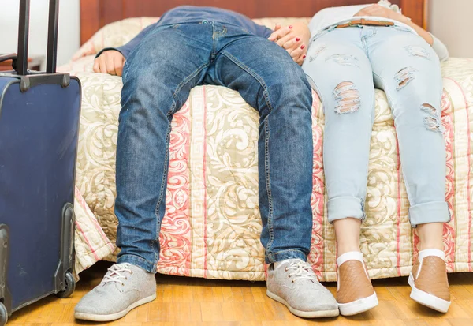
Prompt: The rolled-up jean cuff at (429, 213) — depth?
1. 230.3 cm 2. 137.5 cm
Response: 1. 230.3 cm

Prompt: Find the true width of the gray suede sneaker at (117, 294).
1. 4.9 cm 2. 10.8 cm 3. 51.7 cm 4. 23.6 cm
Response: 2. 10.8 cm

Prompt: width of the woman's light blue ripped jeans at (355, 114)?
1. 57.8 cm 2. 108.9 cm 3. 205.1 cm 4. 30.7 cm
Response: 4. 30.7 cm

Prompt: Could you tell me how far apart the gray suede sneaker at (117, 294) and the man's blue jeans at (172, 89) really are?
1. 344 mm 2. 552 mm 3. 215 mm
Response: 2. 552 mm

